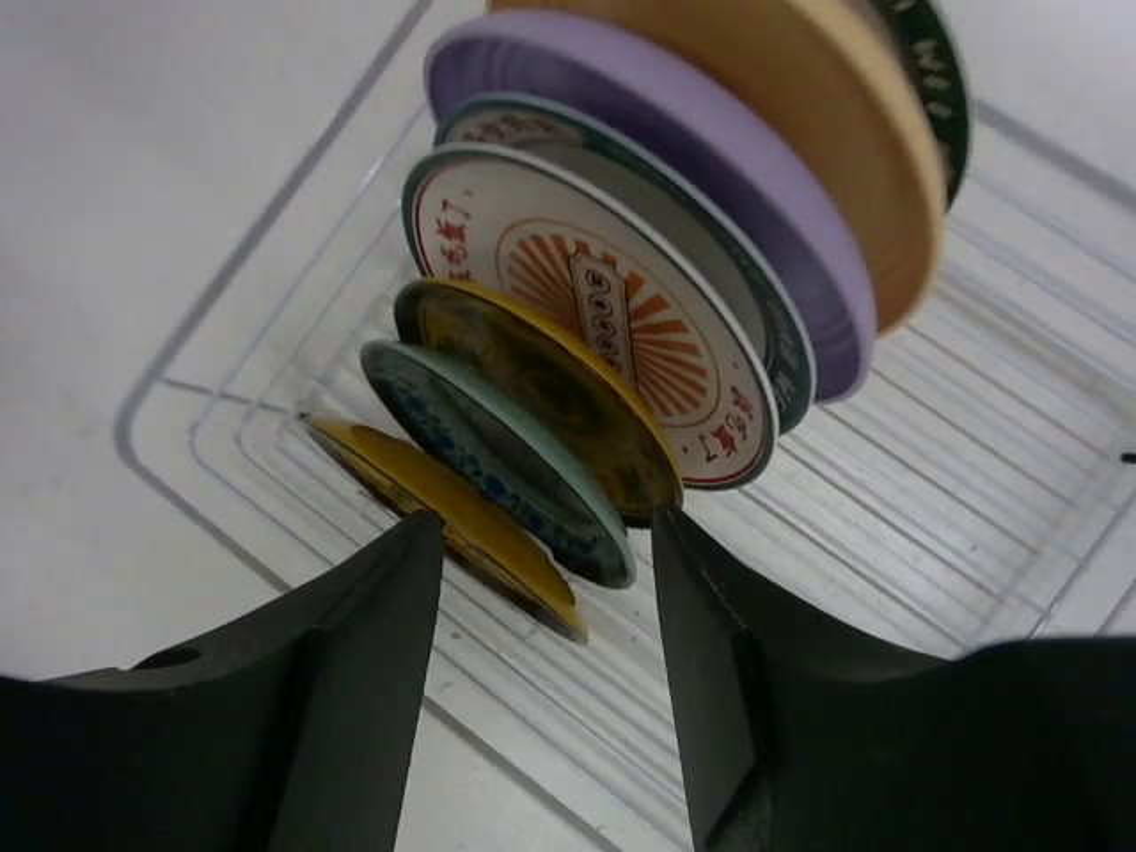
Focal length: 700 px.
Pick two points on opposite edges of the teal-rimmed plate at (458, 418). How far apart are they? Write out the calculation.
Actual size ~ 13.2 cm
Opposite edges: (372, 343), (634, 564)
Apparent size = sqrt((634 - 372)**2 + (564 - 343)**2) = 343 px
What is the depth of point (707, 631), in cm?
8.9
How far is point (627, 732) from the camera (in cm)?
36.3
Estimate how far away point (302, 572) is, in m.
0.39
